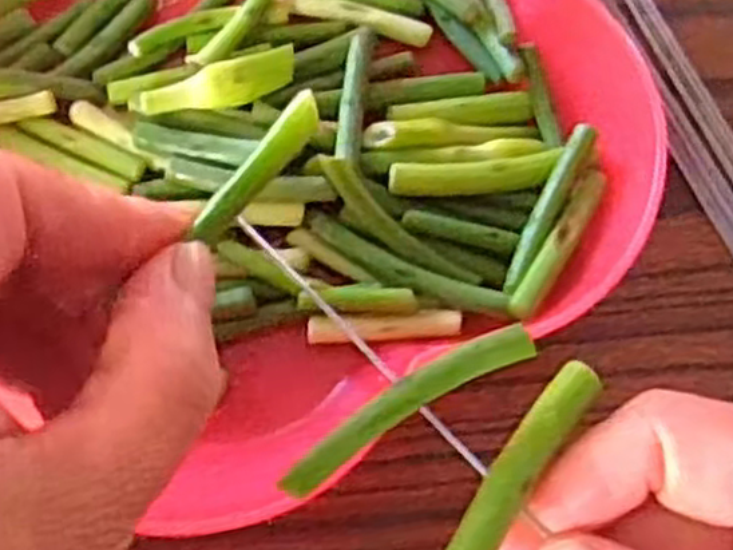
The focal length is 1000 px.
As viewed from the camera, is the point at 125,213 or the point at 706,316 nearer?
the point at 125,213

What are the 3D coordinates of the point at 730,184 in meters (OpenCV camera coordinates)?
(0.096, -0.024, 0.271)

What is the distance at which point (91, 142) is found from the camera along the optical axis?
260 mm

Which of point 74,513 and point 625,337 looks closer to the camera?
point 74,513

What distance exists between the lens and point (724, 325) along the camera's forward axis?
0.856 ft

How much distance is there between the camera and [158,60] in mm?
269

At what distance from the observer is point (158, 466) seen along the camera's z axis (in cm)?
15.5

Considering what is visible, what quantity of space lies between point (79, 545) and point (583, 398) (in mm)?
99

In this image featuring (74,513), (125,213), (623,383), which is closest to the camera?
(74,513)

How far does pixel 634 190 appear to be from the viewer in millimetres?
236

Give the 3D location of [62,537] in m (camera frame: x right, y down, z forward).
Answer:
(-0.044, 0.037, 0.145)

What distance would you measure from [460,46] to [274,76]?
0.054 meters

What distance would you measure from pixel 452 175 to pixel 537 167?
2.1 centimetres

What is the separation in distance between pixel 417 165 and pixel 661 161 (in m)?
0.057

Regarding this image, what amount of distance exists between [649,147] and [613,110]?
1.6 cm

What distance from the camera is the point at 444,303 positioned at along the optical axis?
24.3 centimetres

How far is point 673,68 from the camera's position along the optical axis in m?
0.282

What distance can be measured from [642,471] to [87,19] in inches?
7.38

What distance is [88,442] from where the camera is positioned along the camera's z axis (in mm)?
149

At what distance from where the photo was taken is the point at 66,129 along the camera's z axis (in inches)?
10.22

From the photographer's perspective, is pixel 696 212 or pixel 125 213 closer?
pixel 125 213

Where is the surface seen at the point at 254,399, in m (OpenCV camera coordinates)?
(-0.027, 0.030, 0.246)

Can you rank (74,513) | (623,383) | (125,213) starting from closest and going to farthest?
(74,513) < (125,213) < (623,383)
